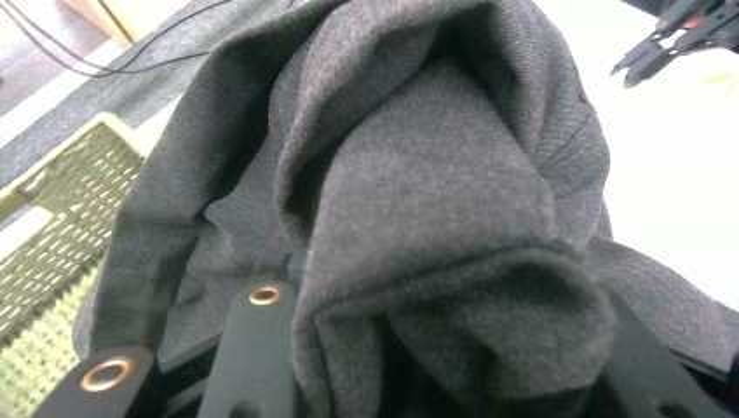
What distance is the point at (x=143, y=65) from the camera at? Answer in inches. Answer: Maybe 52.3 in.
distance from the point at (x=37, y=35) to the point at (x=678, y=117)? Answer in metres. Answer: Approximately 2.043 m.
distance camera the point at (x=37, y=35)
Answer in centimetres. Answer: Approximately 147.6 cm.
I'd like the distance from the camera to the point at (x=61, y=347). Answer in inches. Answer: I'd estimate 13.2 in.
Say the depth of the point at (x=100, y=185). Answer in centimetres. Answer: Its depth is about 33.3 cm.
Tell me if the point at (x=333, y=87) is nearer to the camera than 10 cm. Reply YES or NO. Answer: YES
